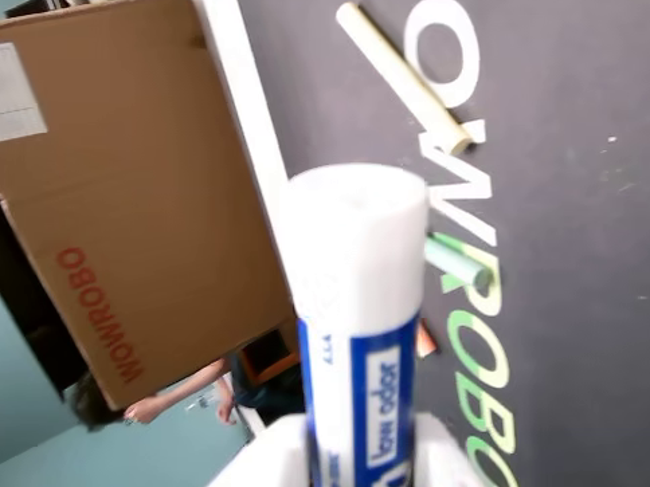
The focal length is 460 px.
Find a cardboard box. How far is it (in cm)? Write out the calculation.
Position in the image: (100, 184)
Edges: (59, 9), (175, 379)
Apparent size = sqrt((175 - 59)^2 + (379 - 9)^2) = 388 px
Actual size: about 39.9 cm
Distance = focal length * actual size / apparent size = 460 * 39.9 / 388 = 47.3 cm
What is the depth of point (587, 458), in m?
0.18
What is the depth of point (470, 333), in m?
0.22
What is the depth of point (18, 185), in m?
0.41
